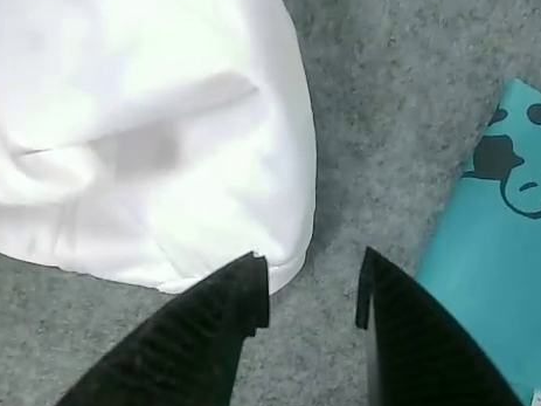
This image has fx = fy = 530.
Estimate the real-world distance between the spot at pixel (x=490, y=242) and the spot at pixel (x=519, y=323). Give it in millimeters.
around 43mm
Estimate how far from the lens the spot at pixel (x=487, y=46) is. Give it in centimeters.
around 24.2cm
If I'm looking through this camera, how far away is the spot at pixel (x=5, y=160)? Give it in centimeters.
around 20.1cm
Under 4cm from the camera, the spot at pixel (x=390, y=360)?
no
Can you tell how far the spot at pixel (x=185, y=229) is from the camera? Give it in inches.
around 8.9in
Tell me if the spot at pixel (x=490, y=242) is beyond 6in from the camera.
yes
